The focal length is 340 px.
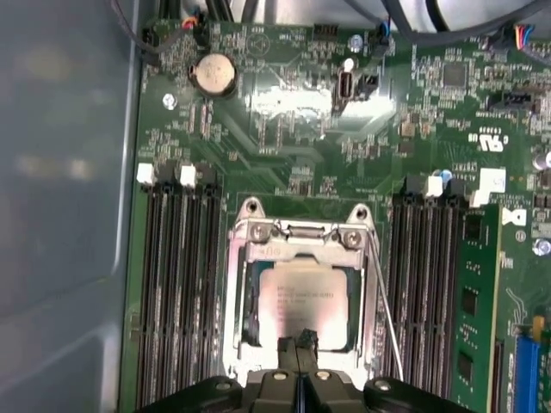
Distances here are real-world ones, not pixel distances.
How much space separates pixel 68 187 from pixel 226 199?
0.238ft

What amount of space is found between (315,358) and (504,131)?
15.0 centimetres

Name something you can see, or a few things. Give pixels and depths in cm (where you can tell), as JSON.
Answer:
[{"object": "green motherboard", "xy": [284, 113], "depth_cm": 17.7}, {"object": "long green memory stick", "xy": [475, 293], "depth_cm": 15.3}, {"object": "thin wire lever", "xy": [386, 303]}, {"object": "cpu", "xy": [303, 293], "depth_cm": 16.7}]

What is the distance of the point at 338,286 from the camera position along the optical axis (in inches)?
6.57

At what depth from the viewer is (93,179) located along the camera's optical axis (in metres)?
0.146

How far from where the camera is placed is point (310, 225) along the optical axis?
171 millimetres

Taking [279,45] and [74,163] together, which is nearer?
[74,163]

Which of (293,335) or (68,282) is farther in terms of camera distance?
(293,335)

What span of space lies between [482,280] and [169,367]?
0.157 m

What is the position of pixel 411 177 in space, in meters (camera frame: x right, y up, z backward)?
(0.063, 0.016, -0.158)

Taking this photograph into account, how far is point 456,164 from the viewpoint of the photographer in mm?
175

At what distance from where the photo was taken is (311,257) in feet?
0.554

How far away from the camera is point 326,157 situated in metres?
0.176

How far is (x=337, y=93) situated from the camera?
0.554 ft

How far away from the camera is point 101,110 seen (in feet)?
0.487

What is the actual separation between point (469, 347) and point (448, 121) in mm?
111

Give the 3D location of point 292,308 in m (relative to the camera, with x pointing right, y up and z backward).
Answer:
(0.009, -0.048, -0.167)

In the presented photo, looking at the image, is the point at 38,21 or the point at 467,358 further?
the point at 467,358
